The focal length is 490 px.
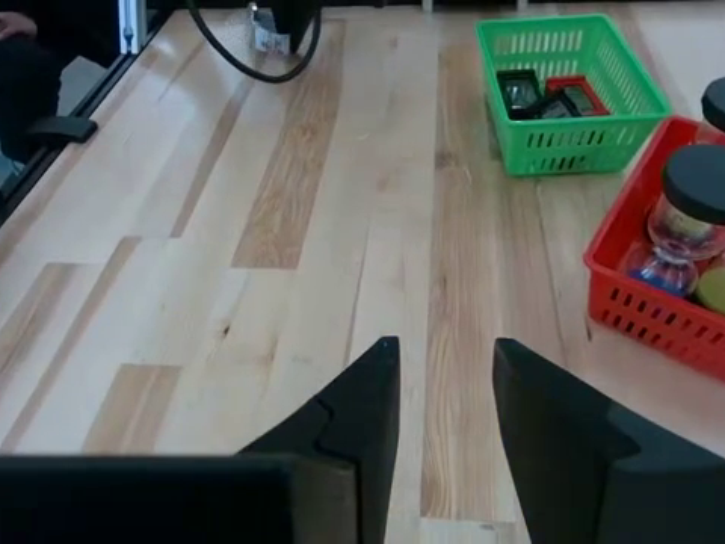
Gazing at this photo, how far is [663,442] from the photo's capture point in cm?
5.9

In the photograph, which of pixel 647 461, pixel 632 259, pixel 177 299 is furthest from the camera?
pixel 177 299

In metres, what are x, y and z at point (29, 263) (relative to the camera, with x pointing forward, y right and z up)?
(0.356, -0.230, 0.006)

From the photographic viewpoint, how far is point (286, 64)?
506mm

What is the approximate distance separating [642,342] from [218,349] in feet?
0.803

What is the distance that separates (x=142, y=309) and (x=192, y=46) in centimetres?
35.3

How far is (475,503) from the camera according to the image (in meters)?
0.225

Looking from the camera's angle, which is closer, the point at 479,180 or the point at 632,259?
the point at 632,259

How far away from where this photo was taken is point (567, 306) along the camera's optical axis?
289mm

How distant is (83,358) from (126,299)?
0.044 meters

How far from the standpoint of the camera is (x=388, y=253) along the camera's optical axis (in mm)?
330

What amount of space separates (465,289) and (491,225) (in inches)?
2.35

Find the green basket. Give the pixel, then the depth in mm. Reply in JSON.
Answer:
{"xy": [570, 94], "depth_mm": 401}

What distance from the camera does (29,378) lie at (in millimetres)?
297

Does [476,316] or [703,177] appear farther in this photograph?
[476,316]

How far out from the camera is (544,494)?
7.5 cm

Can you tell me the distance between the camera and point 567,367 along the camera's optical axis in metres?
0.263

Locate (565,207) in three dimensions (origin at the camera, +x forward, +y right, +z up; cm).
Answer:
(34.0, 14.5, 4.6)
